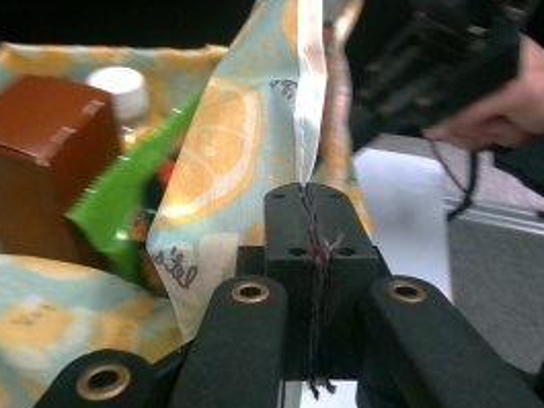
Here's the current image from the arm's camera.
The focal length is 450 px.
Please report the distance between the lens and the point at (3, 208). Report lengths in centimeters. 20.9 cm
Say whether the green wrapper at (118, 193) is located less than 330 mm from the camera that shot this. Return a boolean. true
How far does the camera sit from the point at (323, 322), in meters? 0.081 m
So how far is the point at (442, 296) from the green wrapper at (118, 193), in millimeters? 173 mm
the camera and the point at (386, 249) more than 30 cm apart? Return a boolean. true
